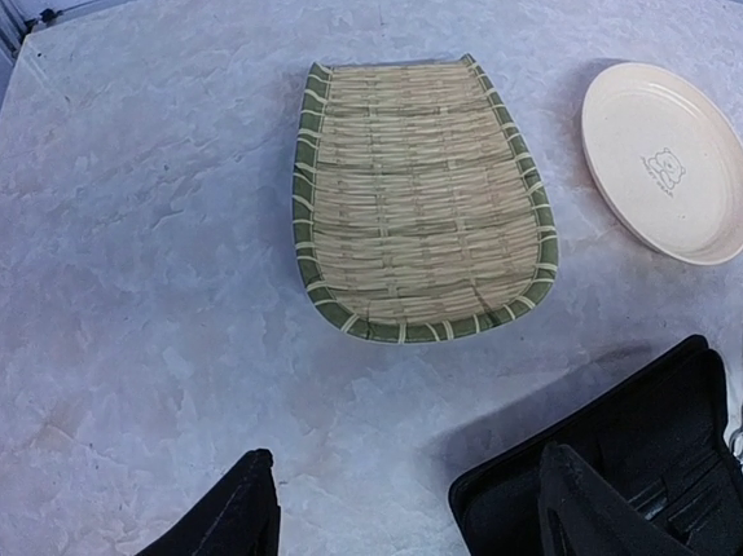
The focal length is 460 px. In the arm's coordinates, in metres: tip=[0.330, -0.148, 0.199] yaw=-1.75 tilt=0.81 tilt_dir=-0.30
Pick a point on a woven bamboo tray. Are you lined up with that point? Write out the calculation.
Woven bamboo tray: pixel (425, 233)
Going straight down, the gripper lands at: (368, 429)
Gap right in the picture ≈ 0.037 m
Gap up in the picture ≈ 0.130 m
Picture right, in the arm's axes = (cos(yaw), sin(yaw)) = (cos(-1.75), sin(-1.75)) = (-0.178, -0.984)
Picture up, in the arm's axes = (-sin(yaw), cos(yaw)) = (0.984, -0.178)
Move = gap right × picture right + gap up × picture up = 0.037 × (-0.178, -0.984) + 0.130 × (0.984, -0.178) = (0.121, -0.060) m
Goal = tip + move = (0.330, -0.148) + (0.121, -0.060) = (0.451, -0.208) m
Length of the move = √(0.121² + (-0.060)²) = 0.135 m
Lined up (within 0.02 m)? 0.135 ≥ 0.02, so no
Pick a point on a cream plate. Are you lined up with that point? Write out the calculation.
Cream plate: pixel (669, 167)
Going straight down, the gripper lands at: (368, 429)
Gap right in the picture ≈ 0.267 m
Gap up in the picture ≈ 0.202 m
Picture right, in the arm's axes = (cos(yaw), sin(yaw)) = (cos(-1.75), sin(-1.75)) = (-0.178, -0.984)
Picture up, in the arm's axes = (-sin(yaw), cos(yaw)) = (0.984, -0.178)
Move = gap right × picture right + gap up × picture up = 0.267 × (-0.178, -0.984) + 0.202 × (0.984, -0.178) = (0.151, -0.299) m
Goal = tip + move = (0.330, -0.148) + (0.151, -0.299) = (0.481, -0.447) m
Length of the move = √(0.151² + (-0.299)²) = 0.335 m
Lined up (within 0.02 m)? 0.335 ≥ 0.02, so no
